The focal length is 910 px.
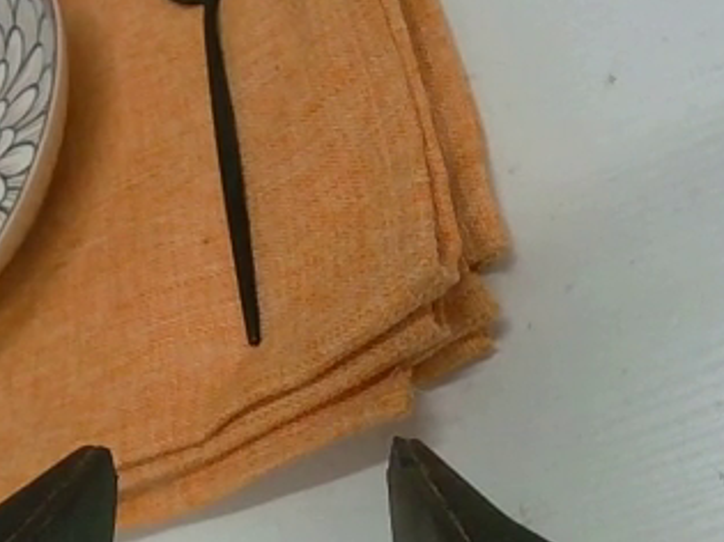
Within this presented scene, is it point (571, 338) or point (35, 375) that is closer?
point (571, 338)

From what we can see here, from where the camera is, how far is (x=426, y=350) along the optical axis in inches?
10.03

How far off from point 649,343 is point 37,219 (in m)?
0.249

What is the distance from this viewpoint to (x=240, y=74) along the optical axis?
1.106 feet

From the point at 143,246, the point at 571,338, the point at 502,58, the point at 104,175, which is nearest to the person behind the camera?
the point at 571,338

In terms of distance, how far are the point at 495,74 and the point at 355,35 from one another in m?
0.047

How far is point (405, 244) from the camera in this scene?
24.9 cm

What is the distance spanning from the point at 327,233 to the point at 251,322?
37 millimetres

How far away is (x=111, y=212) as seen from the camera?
0.351 meters

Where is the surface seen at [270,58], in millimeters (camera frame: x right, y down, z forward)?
(-33, -76, 331)

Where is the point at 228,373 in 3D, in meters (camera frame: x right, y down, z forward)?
(-0.042, 0.032, 0.283)

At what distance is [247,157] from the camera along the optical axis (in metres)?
0.320

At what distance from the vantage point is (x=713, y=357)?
0.233 metres

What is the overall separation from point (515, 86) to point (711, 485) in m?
0.134

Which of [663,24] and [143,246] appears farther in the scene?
[143,246]

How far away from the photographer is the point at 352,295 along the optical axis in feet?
0.842

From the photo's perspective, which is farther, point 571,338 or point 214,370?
point 214,370

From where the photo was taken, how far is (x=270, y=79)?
32.6 centimetres

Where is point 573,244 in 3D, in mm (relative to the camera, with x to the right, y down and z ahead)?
(59, -7, 262)

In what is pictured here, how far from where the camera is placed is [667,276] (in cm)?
24.6

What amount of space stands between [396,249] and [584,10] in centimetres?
10.0

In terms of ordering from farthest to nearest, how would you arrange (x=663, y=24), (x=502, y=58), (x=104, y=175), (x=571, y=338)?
(x=104, y=175) → (x=502, y=58) → (x=663, y=24) → (x=571, y=338)

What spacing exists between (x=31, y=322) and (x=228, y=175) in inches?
4.17
